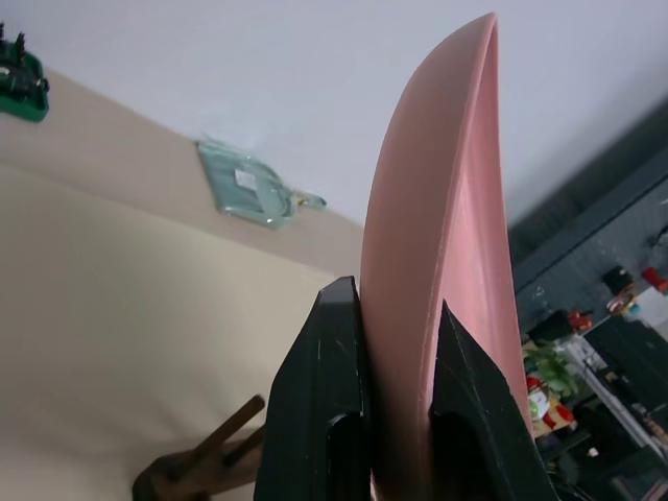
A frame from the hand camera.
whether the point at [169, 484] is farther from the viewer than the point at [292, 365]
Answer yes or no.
Yes
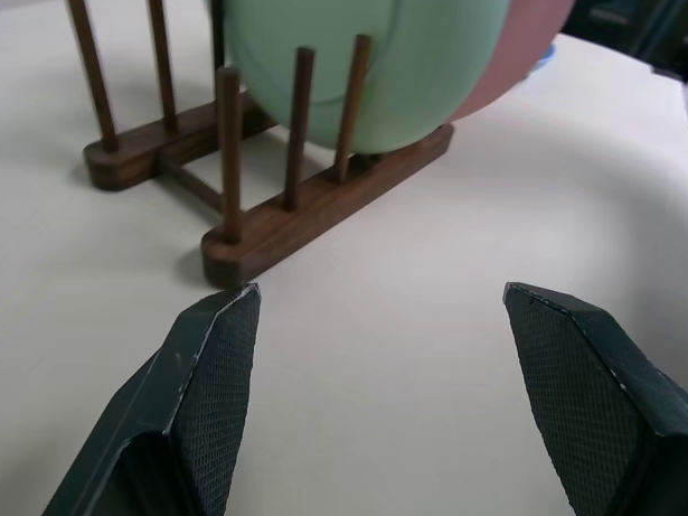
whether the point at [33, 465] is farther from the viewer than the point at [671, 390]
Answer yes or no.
Yes
